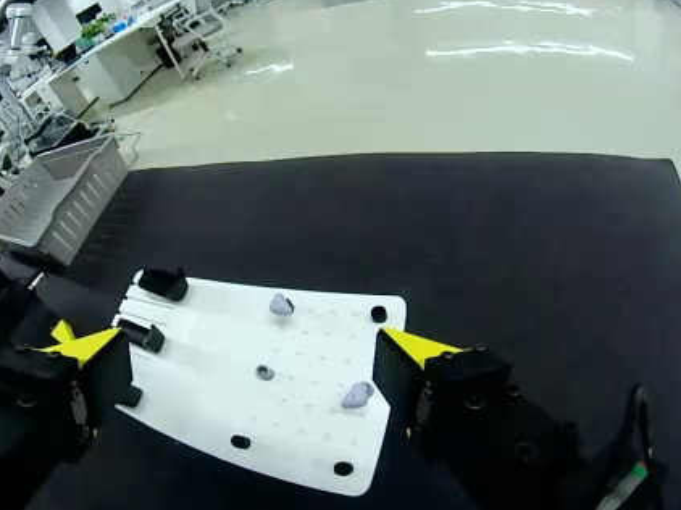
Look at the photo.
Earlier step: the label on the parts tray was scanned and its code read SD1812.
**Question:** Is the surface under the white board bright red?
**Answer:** No, it's black.

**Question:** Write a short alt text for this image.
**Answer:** Black and yellow grippers beside a white board with small parts on a dark table.

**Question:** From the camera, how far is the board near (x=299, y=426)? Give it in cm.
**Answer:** ~23.2 cm.

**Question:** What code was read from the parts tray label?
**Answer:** SD1812

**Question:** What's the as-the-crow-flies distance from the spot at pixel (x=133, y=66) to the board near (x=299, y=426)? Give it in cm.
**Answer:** ~427.6 cm.

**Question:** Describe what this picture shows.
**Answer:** A white board holding small pale and black pieces lies on a black surface between yellow-tipped black grippers, with a grey crate to the left and a shiny floor and desks behind.

